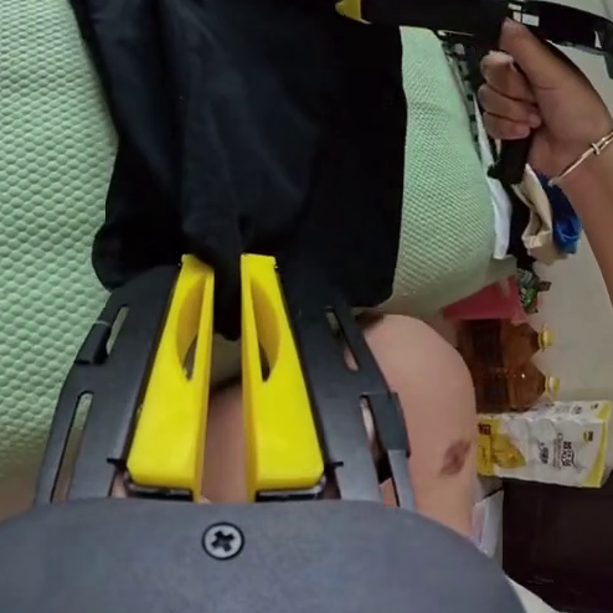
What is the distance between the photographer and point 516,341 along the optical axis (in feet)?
4.67

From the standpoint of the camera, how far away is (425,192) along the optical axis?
45.9cm

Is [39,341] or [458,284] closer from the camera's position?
[39,341]

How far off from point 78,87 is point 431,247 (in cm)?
44.8

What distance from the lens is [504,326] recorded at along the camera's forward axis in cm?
144.3

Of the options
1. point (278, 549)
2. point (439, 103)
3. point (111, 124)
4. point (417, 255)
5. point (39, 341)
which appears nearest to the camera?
point (278, 549)

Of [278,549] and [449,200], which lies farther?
[449,200]

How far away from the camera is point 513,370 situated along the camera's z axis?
1462 millimetres

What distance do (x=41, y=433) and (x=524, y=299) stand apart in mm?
1543

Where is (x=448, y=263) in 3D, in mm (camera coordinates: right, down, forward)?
(213, -59, 501)

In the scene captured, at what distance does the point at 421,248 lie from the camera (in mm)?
447

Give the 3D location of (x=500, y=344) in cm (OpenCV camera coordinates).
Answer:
(88.1, 17.9, 147.0)

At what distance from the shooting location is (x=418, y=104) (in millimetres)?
497

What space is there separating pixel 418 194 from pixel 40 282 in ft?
1.46

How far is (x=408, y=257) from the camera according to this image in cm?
43.0

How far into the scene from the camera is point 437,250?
0.47m

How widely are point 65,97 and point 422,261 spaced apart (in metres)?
0.44

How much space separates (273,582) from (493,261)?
0.70 meters

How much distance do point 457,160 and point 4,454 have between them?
2.310ft

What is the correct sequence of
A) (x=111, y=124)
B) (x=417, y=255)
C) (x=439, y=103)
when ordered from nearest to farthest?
1. (x=111, y=124)
2. (x=417, y=255)
3. (x=439, y=103)

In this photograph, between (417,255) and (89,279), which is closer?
(89,279)

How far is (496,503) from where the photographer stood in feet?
6.05

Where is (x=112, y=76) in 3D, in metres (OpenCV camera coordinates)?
(-0.148, -0.185, 0.208)
